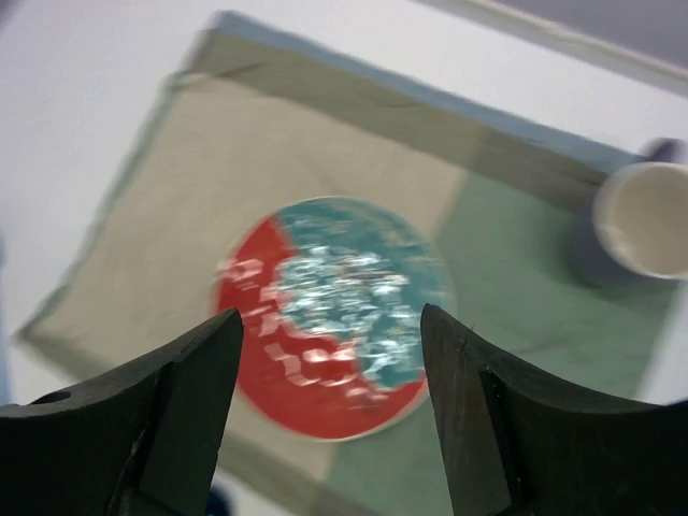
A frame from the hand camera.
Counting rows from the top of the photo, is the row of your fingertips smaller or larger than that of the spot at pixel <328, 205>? The row number is larger for the fingertips.
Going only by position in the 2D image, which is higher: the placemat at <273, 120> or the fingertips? In the 2D image, the placemat at <273, 120> appears higher than the fingertips.
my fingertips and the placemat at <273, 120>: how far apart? The placemat is 332 millimeters away.
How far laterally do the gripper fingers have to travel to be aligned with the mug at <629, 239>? From here, 207 millimeters to the right.
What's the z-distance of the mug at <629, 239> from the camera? Estimated at 299 millimeters.
